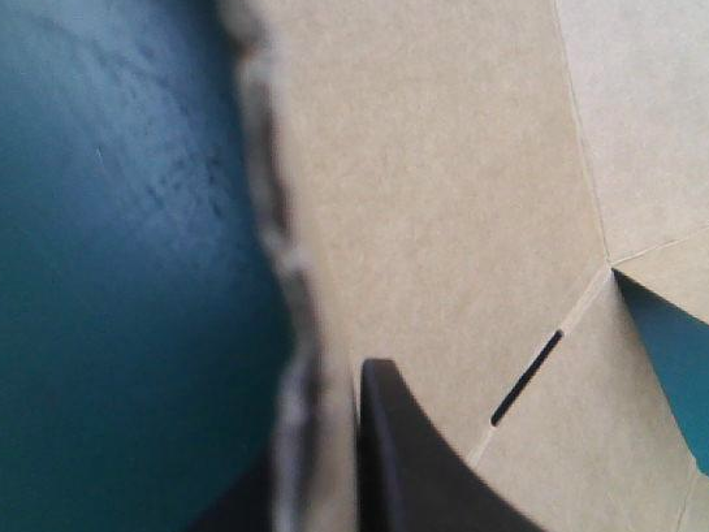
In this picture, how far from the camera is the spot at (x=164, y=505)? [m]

~0.267 metres

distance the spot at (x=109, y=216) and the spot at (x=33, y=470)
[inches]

~4.1 inches

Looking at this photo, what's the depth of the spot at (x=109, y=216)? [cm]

~25.7 centimetres

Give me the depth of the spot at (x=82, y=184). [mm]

~254 millimetres

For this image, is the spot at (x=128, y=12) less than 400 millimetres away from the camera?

yes

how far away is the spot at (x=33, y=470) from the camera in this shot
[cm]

~25.6 centimetres

